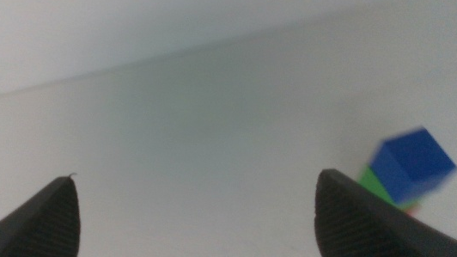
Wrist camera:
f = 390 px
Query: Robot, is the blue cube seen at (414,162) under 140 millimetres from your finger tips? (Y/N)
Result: N
